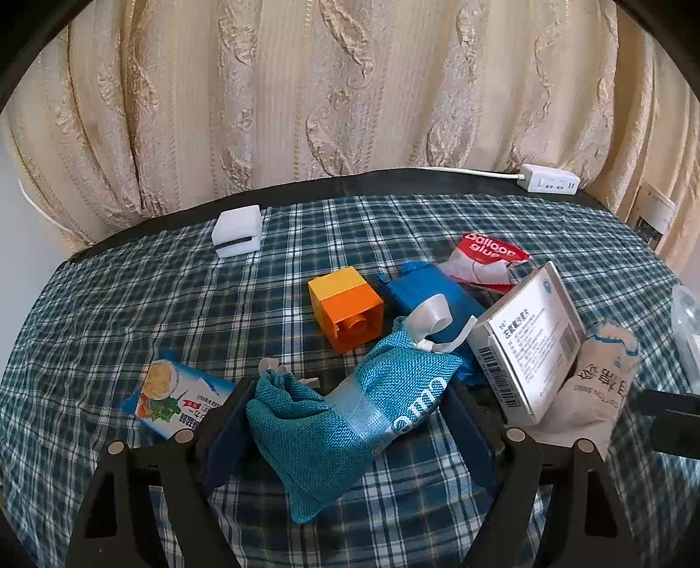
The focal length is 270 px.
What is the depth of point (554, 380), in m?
0.116
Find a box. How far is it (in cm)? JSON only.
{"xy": [348, 310], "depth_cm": 14.8}
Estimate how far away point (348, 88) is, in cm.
25.7
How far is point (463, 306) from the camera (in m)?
0.159
